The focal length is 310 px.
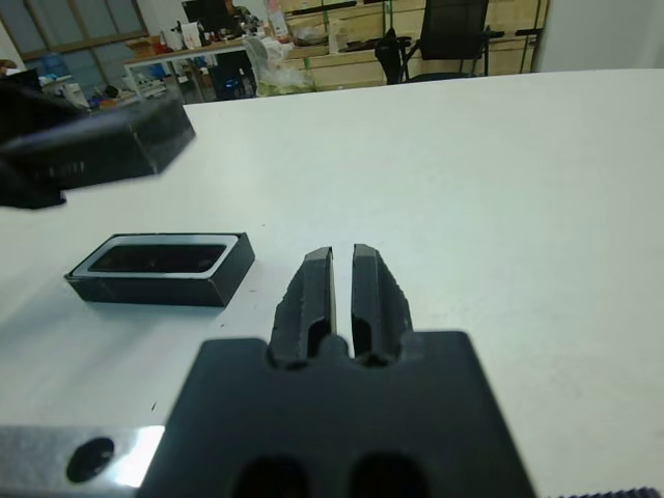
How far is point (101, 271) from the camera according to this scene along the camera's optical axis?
186 millimetres

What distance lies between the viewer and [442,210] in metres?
0.233

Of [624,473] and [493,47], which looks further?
[493,47]

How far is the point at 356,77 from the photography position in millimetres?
2239

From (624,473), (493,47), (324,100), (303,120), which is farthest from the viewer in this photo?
(493,47)

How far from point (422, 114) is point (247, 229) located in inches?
12.16

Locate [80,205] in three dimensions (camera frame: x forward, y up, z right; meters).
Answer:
(0.329, 0.065, -0.284)

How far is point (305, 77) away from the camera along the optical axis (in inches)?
90.01

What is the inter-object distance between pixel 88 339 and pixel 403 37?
2.364 m

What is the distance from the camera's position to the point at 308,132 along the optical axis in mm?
422

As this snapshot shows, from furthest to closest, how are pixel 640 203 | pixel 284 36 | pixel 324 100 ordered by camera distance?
pixel 284 36 > pixel 324 100 > pixel 640 203

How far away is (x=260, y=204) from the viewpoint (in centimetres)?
27.7

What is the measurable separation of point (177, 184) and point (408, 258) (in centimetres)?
27.9

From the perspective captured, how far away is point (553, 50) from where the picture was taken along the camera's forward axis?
1989 mm

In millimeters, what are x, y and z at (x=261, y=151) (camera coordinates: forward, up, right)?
(387, 144, -102)

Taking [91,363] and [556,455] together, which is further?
[91,363]

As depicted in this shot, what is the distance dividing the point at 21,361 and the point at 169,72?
171.95 inches

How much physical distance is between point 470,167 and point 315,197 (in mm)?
143

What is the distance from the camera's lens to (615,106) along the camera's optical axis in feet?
1.175

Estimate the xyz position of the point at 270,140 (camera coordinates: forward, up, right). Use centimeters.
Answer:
(41.8, 17.1, -9.9)

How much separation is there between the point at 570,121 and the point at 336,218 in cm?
29.9

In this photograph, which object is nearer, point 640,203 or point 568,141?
point 640,203

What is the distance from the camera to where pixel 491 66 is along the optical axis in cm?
222.7
